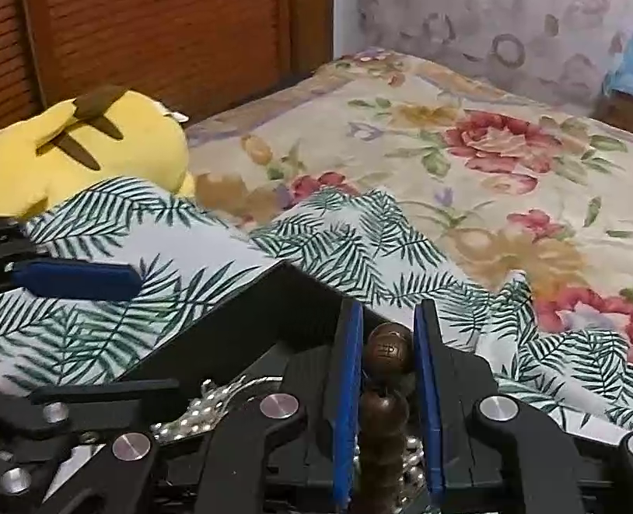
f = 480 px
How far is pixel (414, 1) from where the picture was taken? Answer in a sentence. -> I'd say 1.888 m.
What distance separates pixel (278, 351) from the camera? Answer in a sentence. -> Pixel (278, 351) sits about 0.272 m away.
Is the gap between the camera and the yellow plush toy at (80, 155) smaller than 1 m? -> yes
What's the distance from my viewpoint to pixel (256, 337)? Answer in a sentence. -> Its depth is about 0.258 m.
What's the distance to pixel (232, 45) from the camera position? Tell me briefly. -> Roughly 1.122 m.
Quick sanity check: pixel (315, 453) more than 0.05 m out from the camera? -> yes
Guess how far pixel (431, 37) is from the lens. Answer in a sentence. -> Pixel (431, 37) sits about 1.943 m away.
